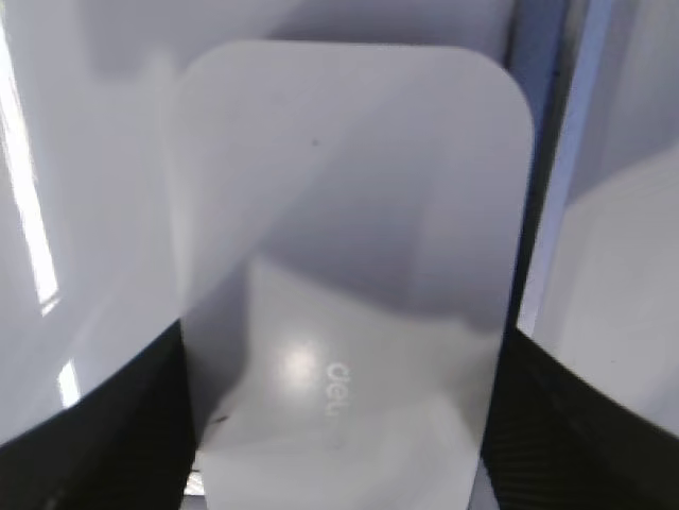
- camera range to the eraser seen at (341, 266) (centimetres): 9.4
- pixel (638, 276) distance from lens (centimetres): 14.4
- farther target (pixel (63, 441), pixel (187, 222)): pixel (187, 222)
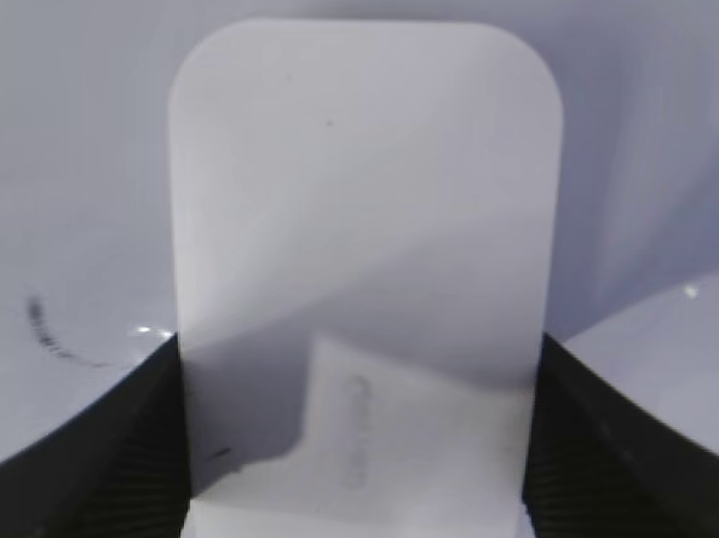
- camera range to pixel (166, 391) (centimetres): 9.5
- the eraser seen at (364, 213) distance from lens (centimetres): 9.3
- farther target (pixel (142, 398), pixel (64, 15)): pixel (64, 15)
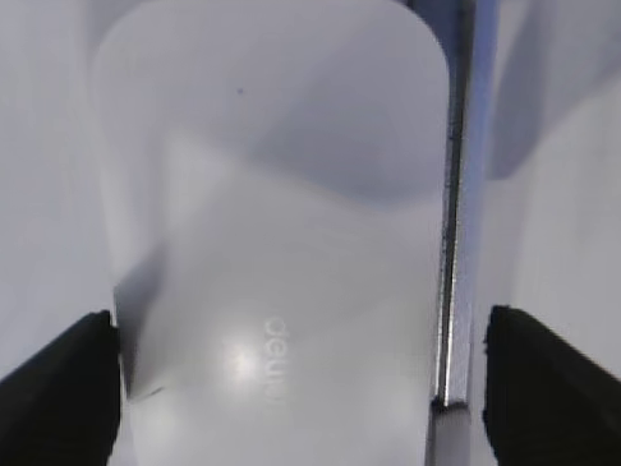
- camera range to pixel (207, 270) (centimetres): 11.4
- pixel (143, 328) distance from lens (centimetres): 11.9
- farther target (pixel (486, 13), the eraser seen at (266, 151)): pixel (486, 13)
